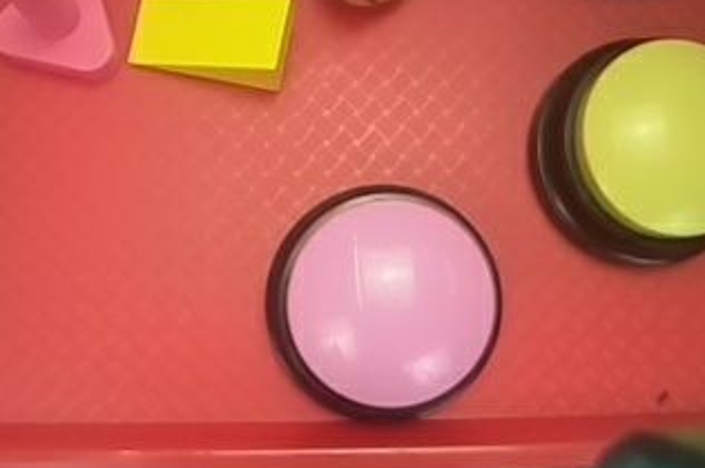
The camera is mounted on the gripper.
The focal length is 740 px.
the pink button depth (from camera): 25 cm.
width (the pink button): 8 cm.
3D distance between the red tray located at (x=47, y=301) and the pink button located at (x=384, y=301): 13 cm.
